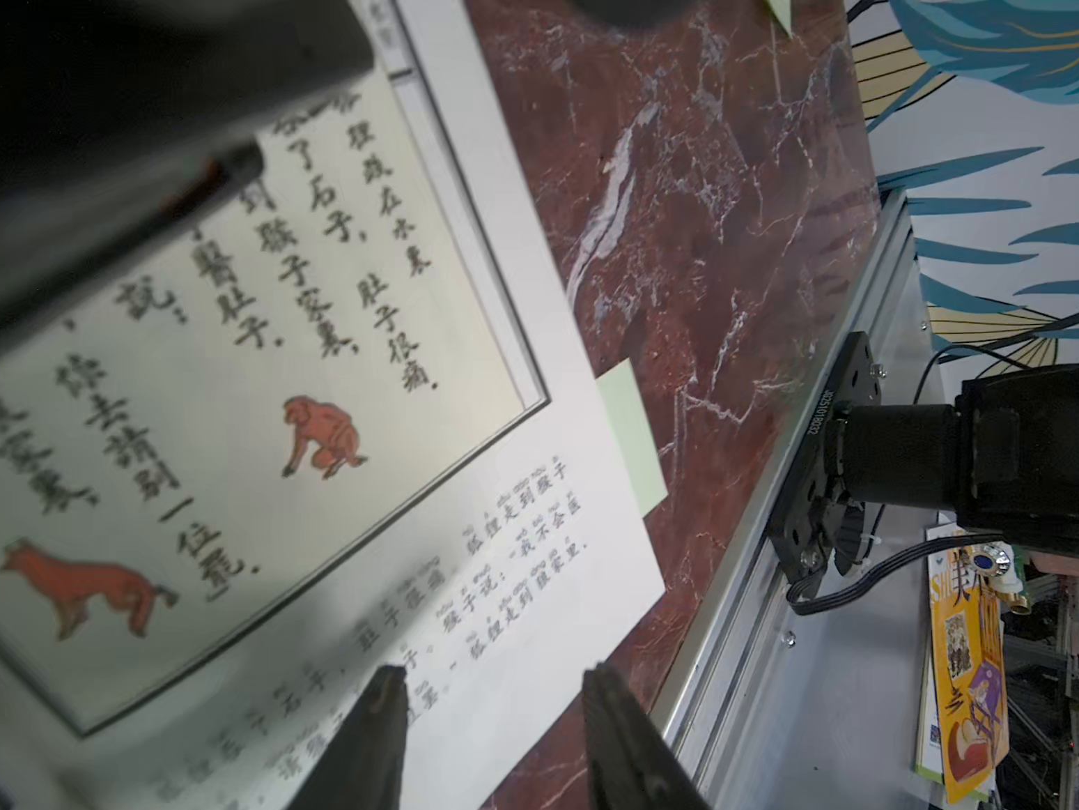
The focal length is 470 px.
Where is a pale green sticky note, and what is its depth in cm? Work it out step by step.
Pixel: (618, 387)
Endpoints: (612, 368), (653, 506)
Span in the image = √((653 − 612)² + (506 − 368)²) = 144 px
Real span ≈ 6.6 cm
Depth = focal length × real span ÷ span in the image = 470 × 6.6 ÷ 144 = 21.5 cm
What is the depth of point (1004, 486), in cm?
24.9
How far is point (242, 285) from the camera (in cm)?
11.0
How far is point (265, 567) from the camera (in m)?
0.117
